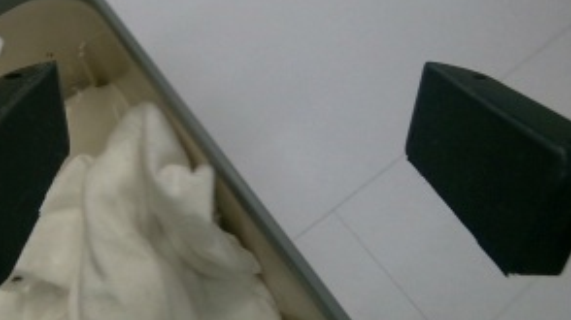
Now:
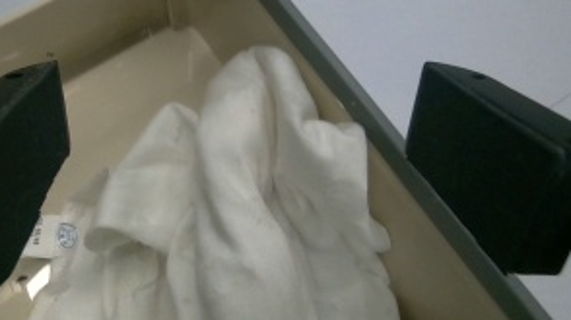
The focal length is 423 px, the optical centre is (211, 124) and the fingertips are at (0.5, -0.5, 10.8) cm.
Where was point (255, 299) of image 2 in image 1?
out of view
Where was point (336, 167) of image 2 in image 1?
[184, 204]
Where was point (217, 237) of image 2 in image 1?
[93, 271]
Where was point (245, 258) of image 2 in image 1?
[111, 287]
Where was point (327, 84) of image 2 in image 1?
[187, 132]
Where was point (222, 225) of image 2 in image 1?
[96, 260]
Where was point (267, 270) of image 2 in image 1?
[129, 296]
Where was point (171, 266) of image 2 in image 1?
[71, 299]
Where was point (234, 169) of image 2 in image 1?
[110, 210]
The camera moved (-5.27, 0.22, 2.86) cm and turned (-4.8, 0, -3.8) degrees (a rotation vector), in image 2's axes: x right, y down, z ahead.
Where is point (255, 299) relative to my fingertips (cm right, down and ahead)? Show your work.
In image 1: out of view, so can't triangulate
Depth: about 13.4 cm
Right of the camera = (x - centre x) * depth / focal length = (255 - 211) * 13.4 / 423 = 1.4 cm
Down from the camera = (y - centre y) * depth / focal length = (299 - 124) * 13.4 / 423 = 5.5 cm
From the fingertips = (right, down, depth) - fingertips = (1.4, 5.5, 13.4) - (0.5, -0.5, 10.8) = (0.9, 6.0, 2.6) cm
If I closed now, would that point be between the fingertips? no
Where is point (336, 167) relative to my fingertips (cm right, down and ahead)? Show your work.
In image 1: (184, 204)
Lens distortion: small
With the camera's turn undone = (184, 204) rotated by (4.8, 0, 3.8) degrees = (180, 166)
Disparity in x = 180 - 336 = -156 px
Pixels from centre = 180 - 211 = -31 px
Depth = (focal length * move right - pixels from centre * move ahead) / disparity = (423 * (-5.27) - (-31) * 2.86) / (-156) = (-2229.21 - (-88.66)) / (-156) = -2140.55 / (-156) = 13.7 cm
Right of the camera = (x - centre x) * depth / focal length = (336 - 211) * 13.7 / 423 = 4.0 cm
Down from the camera = (y - centre y) * depth / focal length = (167 - 124) * 13.7 / 423 = 1.4 cm
From the fingertips = (right, down, depth) - fingertips = (4.0, 1.4, 13.7) - (0.5, -0.5, 10.8) = (3.5, 1.9, 2.9) cm
If I closed now, would that point be between the fingertips? no
